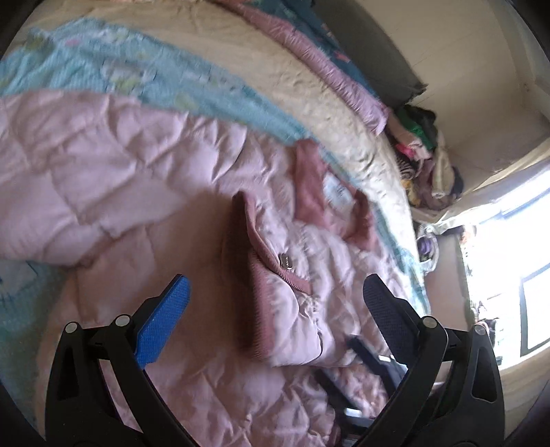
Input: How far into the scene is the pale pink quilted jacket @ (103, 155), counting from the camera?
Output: The pale pink quilted jacket @ (103, 155) sits about 12.1 centimeters away.
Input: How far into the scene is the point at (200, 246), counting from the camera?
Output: The point at (200, 246) sits about 16.0 centimeters away.
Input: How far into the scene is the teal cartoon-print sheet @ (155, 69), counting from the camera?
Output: The teal cartoon-print sheet @ (155, 69) sits about 21.5 centimeters away.
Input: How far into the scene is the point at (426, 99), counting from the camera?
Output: The point at (426, 99) sits about 147.6 centimeters away.
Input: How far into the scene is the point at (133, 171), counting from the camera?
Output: The point at (133, 171) sits about 13.8 centimeters away.
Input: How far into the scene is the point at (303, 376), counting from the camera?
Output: The point at (303, 376) sits about 17.0 centimeters away.
